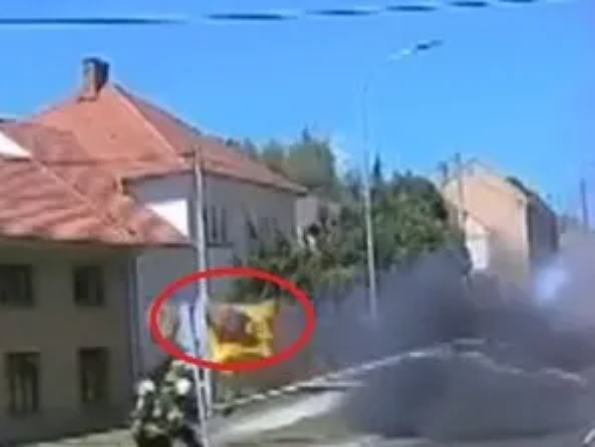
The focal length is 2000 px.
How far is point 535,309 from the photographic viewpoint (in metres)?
48.4

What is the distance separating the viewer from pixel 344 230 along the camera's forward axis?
65.4 meters

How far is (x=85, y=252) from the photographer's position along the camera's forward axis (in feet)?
146

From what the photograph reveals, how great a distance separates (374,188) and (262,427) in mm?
35378

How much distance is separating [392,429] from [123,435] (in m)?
6.58

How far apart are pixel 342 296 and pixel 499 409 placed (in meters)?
18.8

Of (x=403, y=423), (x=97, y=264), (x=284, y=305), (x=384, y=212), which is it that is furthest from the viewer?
(x=384, y=212)

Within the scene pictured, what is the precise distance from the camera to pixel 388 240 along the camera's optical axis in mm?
66681

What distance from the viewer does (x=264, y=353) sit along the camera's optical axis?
4937 centimetres

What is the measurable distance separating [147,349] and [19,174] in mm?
5321

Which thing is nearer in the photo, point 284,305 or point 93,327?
point 93,327

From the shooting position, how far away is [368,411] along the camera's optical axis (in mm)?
39794

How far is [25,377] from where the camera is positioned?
4185 centimetres

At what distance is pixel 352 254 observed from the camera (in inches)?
2469

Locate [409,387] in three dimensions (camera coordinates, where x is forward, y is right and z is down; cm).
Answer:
(4064, 227, 334)

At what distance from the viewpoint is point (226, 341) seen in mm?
48134

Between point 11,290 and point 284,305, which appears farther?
point 284,305

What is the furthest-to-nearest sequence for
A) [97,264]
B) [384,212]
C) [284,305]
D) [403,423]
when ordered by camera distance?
[384,212] → [284,305] → [97,264] → [403,423]

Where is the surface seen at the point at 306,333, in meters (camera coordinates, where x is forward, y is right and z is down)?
(53.49, 0.24, 2.93)

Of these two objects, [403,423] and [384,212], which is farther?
[384,212]

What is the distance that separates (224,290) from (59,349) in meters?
14.0

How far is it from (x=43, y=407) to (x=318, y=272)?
64.6 feet

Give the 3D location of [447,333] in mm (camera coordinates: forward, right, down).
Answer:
(50379, 3782, 2767)
